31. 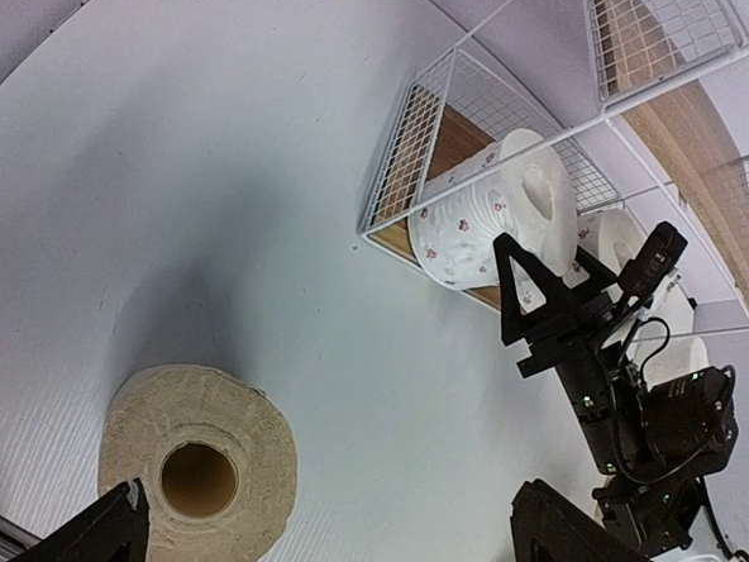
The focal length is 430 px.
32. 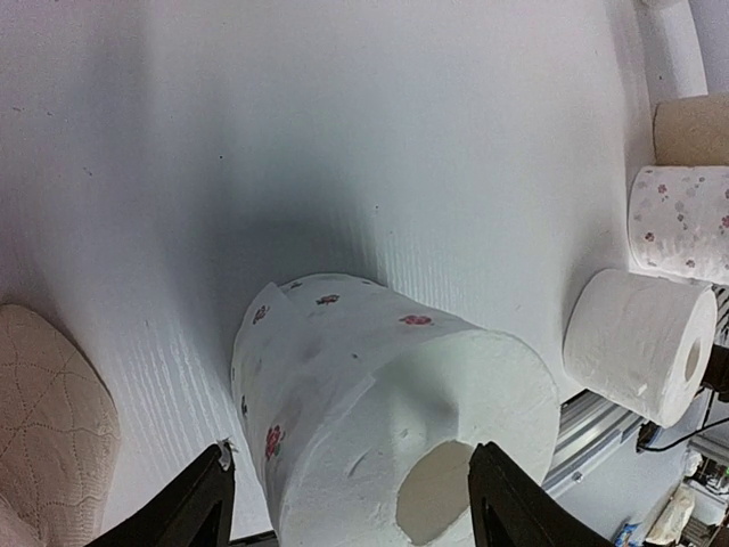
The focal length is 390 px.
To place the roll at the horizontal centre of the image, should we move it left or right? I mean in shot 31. right
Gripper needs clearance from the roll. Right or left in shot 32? left
